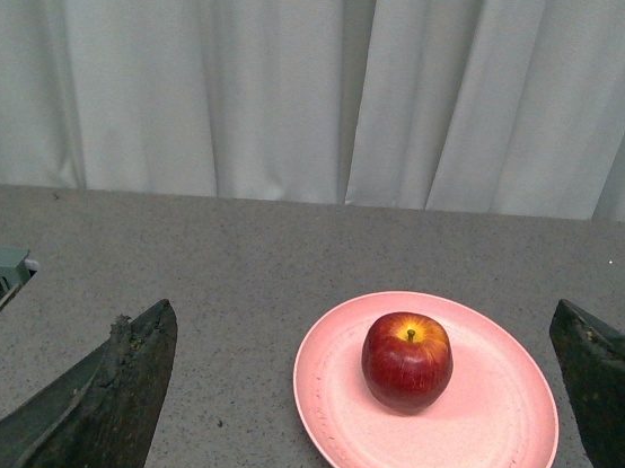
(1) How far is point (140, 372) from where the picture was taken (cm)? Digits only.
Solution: 8.1
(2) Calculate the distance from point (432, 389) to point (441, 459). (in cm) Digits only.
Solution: 5.8
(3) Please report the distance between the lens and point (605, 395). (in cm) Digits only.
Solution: 8.1
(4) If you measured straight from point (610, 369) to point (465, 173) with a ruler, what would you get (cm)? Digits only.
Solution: 62.1
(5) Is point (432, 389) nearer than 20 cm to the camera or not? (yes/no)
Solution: no
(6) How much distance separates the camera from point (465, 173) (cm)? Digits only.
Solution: 66.5
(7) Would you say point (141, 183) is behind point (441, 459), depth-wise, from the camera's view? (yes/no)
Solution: yes
